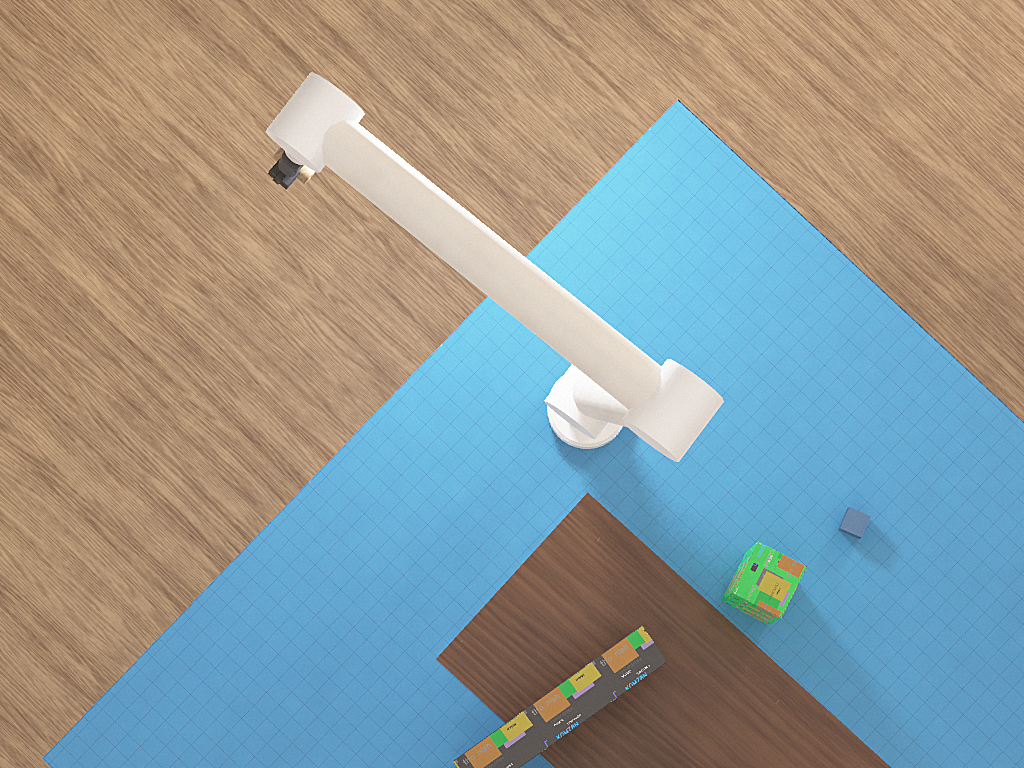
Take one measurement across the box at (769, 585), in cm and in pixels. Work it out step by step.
Real size ≈ 7.5 cm
Endpoints: (737, 569), (791, 597)
Apparent size = √((791 − 737)² + (597 − 569)²) = 61 px
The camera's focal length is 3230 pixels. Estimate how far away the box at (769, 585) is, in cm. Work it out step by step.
Depth = focal length × real size ÷ apparent size = 3230 × 7.5 ÷ 61 = 397.1 cm
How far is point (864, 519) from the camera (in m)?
4.153
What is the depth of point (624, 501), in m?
4.186
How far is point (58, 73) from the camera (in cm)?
505.0
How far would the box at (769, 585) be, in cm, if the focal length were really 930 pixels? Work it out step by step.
Depth = focal length × real size ÷ apparent size = 930 × 7.5 ÷ 61 = 114.3 cm
